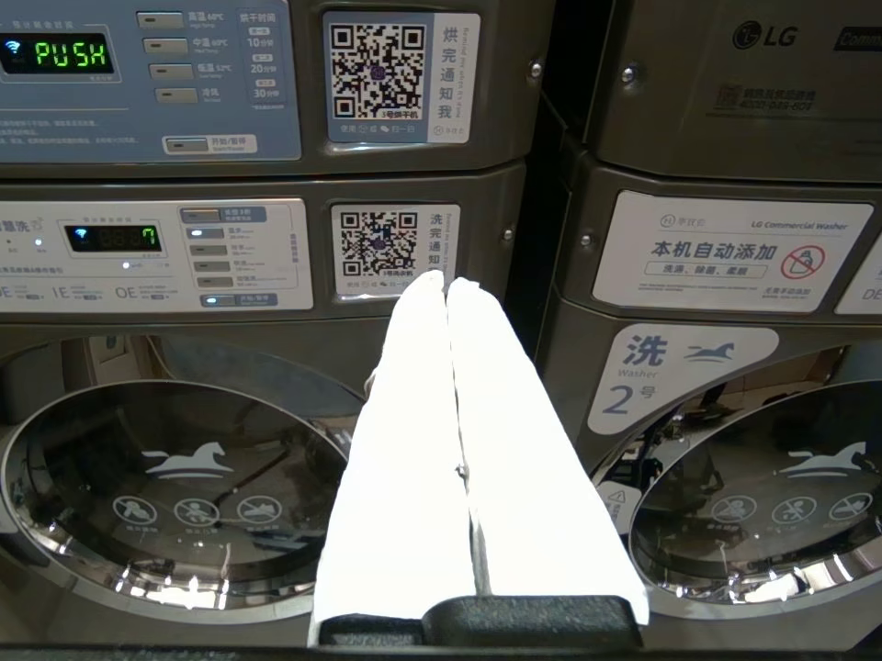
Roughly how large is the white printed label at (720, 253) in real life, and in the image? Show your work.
True size ≈ 19.2 cm
Opposite edges: (605, 247), (843, 260)
Size in the image = √((843 − 605)² + (260 − 247)²) = 238 px
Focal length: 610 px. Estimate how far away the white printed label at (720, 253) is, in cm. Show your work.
Distance from the camera = focal length × true size ÷ size in the image = 610 × 19.2 ÷ 238 = 49.2 cm
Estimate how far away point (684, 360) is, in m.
0.565
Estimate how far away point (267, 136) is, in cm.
41.9
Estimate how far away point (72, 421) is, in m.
0.652
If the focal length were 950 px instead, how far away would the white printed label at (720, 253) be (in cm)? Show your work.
Distance from the camera = focal length × true size ÷ size in the image = 950 × 19.2 ÷ 238 = 76.6 cm
